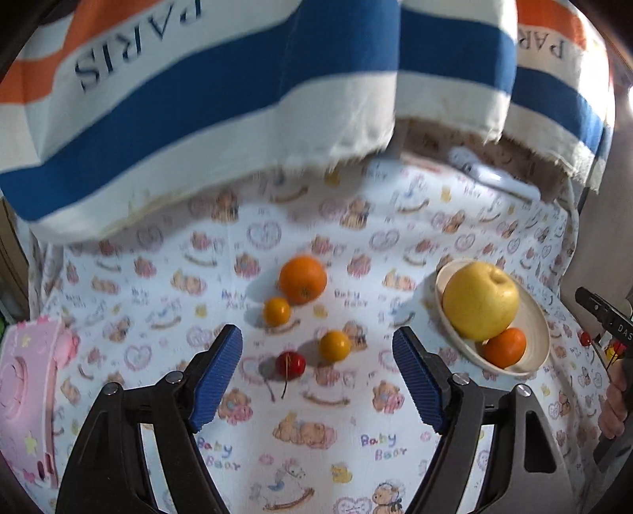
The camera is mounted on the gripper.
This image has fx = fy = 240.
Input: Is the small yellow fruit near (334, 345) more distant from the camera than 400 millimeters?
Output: No.
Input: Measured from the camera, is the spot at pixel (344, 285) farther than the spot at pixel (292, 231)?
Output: Yes.
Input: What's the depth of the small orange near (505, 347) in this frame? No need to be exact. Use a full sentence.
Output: The small orange near (505, 347) has a depth from the camera of 179 millimeters.
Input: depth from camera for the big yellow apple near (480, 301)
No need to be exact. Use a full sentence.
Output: The range from the camera to the big yellow apple near (480, 301) is 189 millimeters.
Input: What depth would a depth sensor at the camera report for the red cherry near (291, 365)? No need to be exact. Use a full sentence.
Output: The red cherry near (291, 365) has a depth from the camera of 191 millimeters.
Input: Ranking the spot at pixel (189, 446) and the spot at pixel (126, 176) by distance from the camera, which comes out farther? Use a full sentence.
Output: As for the spot at pixel (189, 446) and the spot at pixel (126, 176), the farther away is the spot at pixel (126, 176).
